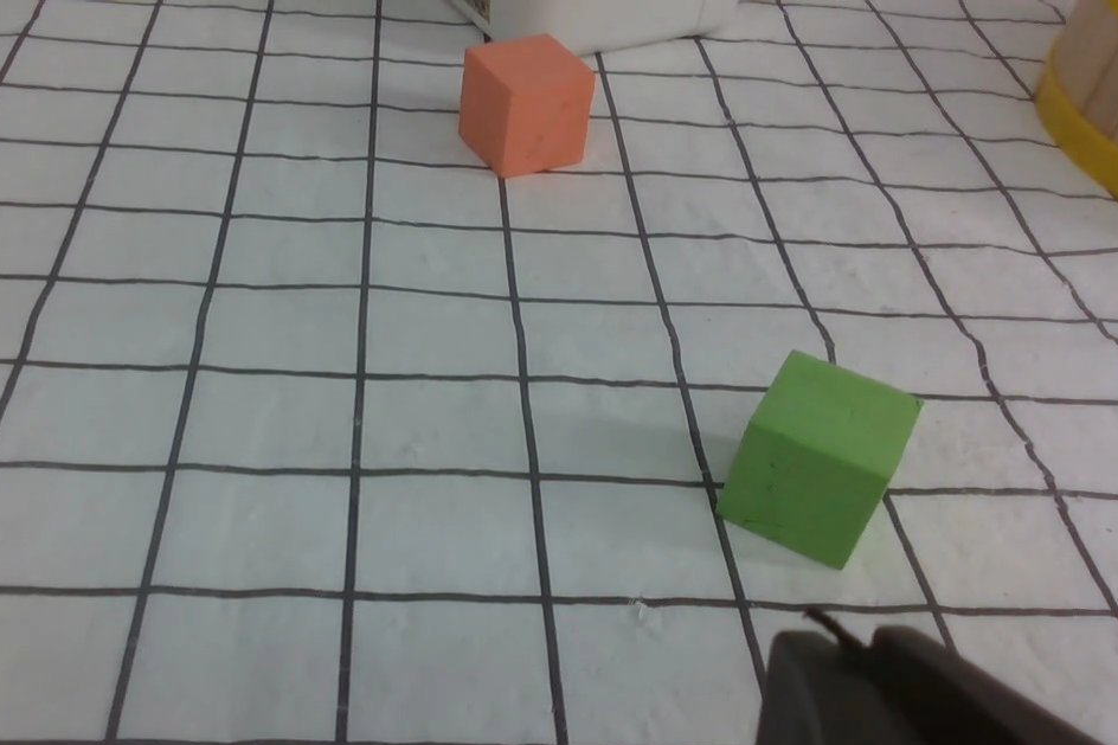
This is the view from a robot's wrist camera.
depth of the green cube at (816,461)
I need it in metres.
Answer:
0.252
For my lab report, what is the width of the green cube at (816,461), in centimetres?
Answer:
3.4
